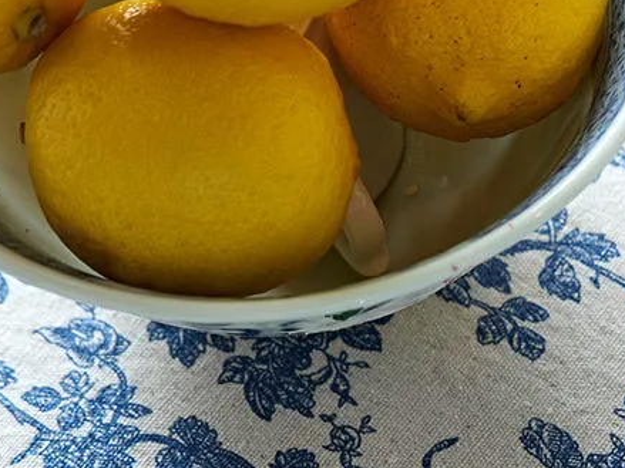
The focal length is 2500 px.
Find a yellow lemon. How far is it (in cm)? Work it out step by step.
Pixel: (188, 148)
Edges: (29, 97), (348, 199)
Size in pixels = sqrt((348 - 29)^2 + (199 - 97)^2) = 335 px
Physical size ≈ 8.9 cm
Distance = focal length * physical size / size in pixels = 2500 * 8.9 / 335 = 66.4 cm
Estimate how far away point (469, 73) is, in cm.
69.4
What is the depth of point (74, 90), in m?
0.665
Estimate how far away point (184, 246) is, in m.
0.672
